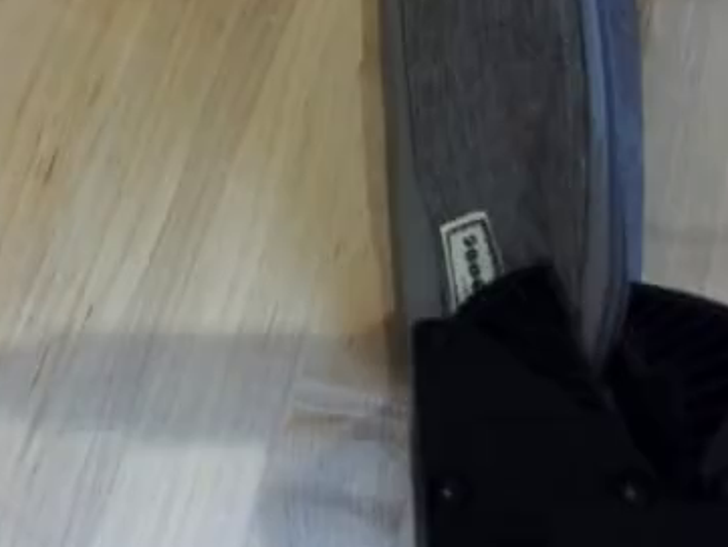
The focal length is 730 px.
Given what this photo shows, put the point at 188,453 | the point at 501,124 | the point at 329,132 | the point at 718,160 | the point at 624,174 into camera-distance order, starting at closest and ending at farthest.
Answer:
the point at 624,174 < the point at 501,124 < the point at 188,453 < the point at 329,132 < the point at 718,160

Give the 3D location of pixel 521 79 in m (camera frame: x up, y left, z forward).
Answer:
(0.052, -0.043, 0.195)

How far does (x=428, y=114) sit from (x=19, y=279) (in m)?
0.14

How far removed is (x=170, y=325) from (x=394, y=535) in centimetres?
10.2

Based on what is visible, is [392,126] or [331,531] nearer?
[331,531]

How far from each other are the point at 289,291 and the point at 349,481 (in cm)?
6.7

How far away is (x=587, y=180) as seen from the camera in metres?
0.18

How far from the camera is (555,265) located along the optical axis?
7.33 inches

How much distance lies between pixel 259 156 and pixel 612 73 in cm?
13.0

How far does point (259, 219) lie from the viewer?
259mm

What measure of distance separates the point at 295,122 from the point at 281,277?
0.06 meters

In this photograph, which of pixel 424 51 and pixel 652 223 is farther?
pixel 652 223

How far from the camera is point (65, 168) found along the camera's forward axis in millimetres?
252

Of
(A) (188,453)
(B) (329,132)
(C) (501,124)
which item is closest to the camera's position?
(C) (501,124)

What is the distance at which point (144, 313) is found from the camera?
0.811ft

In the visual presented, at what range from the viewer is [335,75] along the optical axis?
274mm

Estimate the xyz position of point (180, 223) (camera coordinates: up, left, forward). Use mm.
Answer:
(17, 62, 255)

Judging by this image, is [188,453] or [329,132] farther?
[329,132]

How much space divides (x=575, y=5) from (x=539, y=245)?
0.203 feet

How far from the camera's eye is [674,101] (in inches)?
11.63

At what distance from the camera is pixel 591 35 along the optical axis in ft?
0.59

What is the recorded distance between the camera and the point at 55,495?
0.23 meters

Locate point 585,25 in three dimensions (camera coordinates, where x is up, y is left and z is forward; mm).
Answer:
(63, -56, 181)
